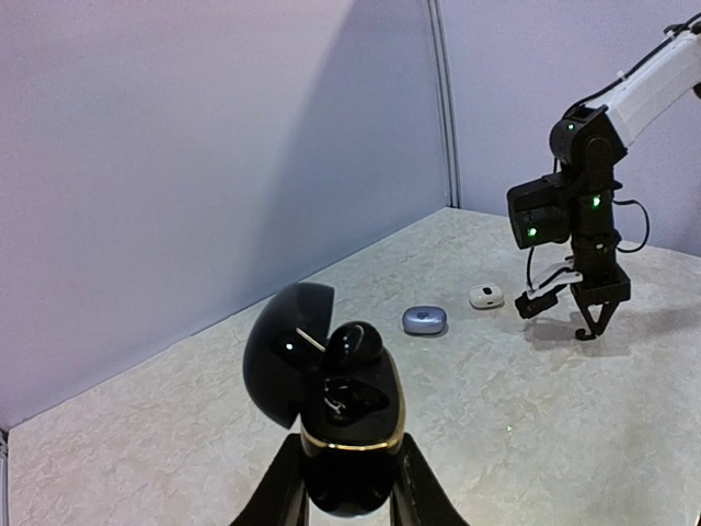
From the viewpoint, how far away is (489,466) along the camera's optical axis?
0.298m

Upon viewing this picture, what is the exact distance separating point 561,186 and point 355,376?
0.374 meters

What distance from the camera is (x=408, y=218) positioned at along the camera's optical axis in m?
0.928

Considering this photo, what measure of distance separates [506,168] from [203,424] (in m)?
0.883

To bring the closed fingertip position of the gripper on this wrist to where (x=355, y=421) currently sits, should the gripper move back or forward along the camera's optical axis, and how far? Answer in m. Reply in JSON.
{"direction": "back", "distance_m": 0.022}

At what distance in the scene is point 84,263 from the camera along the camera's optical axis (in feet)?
1.517

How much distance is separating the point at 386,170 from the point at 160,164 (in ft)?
1.653

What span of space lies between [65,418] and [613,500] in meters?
0.684

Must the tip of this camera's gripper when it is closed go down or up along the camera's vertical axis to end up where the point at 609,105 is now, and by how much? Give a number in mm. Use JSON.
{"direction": "up", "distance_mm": 211}

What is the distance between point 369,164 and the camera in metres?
0.807

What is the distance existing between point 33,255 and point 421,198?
2.813ft

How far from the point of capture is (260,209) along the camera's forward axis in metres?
0.650

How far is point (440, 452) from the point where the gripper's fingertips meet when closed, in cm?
28.7

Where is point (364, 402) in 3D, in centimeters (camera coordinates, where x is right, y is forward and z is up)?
(0.3, 7.4, -3.0)

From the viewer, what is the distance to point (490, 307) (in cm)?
53.5

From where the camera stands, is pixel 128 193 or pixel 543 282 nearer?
pixel 543 282

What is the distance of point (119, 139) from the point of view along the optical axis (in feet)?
1.518

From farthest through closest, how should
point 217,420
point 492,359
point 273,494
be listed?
1. point 492,359
2. point 217,420
3. point 273,494

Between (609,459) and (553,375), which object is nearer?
(609,459)

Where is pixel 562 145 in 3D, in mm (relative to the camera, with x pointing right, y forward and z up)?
(231, 343, 121)

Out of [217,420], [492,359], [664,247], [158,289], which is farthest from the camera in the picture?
[664,247]

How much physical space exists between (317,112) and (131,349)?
54.8cm

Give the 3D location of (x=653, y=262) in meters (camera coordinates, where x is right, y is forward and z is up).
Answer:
(0.588, 0.551, -0.008)

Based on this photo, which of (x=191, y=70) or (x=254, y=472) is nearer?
(x=254, y=472)

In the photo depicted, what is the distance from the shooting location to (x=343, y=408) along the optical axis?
2.83 inches

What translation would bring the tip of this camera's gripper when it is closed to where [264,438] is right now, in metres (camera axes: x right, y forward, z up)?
(-0.092, 0.280, -0.147)

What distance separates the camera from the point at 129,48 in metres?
0.435
